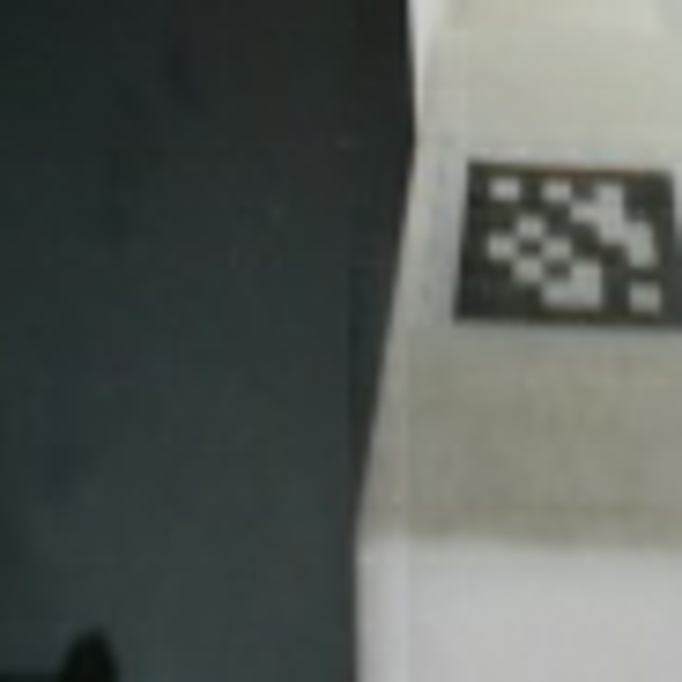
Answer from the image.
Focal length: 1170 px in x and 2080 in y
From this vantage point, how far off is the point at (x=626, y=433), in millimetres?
Around 85 millimetres.
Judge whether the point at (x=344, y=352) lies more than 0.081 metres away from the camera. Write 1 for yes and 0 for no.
1
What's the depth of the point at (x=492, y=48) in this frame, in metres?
Around 0.132 metres.
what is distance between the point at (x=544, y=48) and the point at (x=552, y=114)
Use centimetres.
Around 1.4 centimetres.
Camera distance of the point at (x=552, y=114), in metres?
Around 0.120 metres.
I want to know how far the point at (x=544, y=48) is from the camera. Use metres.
Around 0.132 metres.
